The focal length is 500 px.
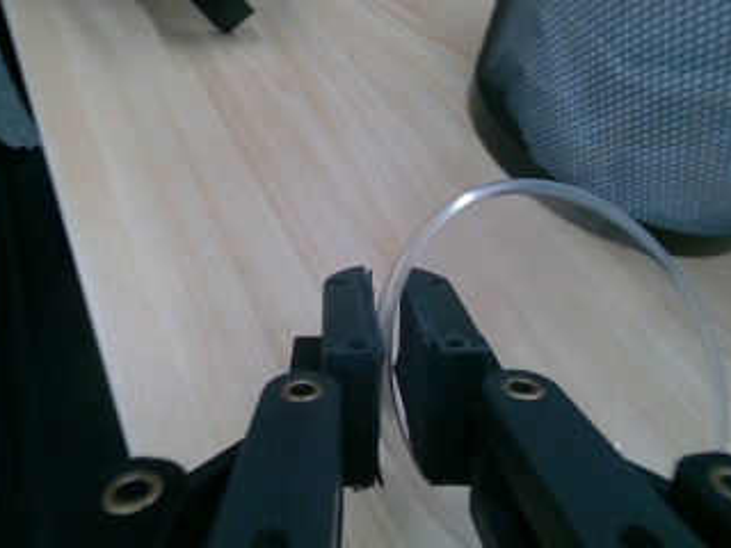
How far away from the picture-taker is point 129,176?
8.56 inches

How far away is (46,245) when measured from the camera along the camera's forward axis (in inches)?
10.08

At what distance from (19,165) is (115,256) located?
15.8cm

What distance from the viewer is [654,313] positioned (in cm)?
22.7

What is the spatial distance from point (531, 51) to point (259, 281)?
0.168 meters

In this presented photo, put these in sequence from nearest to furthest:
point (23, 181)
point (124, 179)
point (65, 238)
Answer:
point (124, 179)
point (65, 238)
point (23, 181)

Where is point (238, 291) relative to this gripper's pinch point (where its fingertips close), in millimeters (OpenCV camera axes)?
(-54, -2, 83)

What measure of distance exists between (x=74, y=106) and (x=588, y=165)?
0.248 m

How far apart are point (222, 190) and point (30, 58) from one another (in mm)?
137

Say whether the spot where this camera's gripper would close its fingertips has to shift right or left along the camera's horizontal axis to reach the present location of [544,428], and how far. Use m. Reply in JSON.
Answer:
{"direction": "right", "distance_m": 0.019}

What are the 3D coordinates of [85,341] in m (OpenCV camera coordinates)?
(-0.136, 0.033, 0.233)

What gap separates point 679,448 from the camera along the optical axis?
19.1 cm

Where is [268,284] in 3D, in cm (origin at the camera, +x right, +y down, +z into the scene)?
(-3.9, 0.4, 19.9)

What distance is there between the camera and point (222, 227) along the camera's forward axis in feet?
0.693

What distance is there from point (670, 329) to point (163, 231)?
22.4 cm

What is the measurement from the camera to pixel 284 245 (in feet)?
0.695

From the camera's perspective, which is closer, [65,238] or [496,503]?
[496,503]

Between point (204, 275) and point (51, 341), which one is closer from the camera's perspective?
point (204, 275)

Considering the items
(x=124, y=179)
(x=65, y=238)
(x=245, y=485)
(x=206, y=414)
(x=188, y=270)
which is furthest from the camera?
(x=65, y=238)

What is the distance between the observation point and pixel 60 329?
0.770 ft

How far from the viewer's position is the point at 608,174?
9.08 inches

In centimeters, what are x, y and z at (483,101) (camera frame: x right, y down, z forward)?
(6.3, -9.2, 26.9)

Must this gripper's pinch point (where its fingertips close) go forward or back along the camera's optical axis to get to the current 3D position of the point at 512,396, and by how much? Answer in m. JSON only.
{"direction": "back", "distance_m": 0.043}

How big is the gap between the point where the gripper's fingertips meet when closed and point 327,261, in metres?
0.102

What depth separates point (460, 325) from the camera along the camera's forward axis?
0.284 ft

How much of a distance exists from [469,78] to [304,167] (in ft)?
0.446
